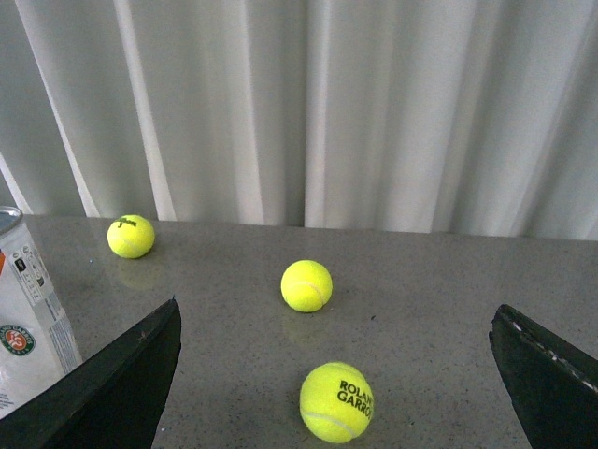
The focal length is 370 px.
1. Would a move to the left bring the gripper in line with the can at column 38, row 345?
yes
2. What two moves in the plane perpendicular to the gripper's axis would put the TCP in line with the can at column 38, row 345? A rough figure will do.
21 centimetres to the left / 15 centimetres down
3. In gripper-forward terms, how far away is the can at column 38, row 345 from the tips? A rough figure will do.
13 centimetres
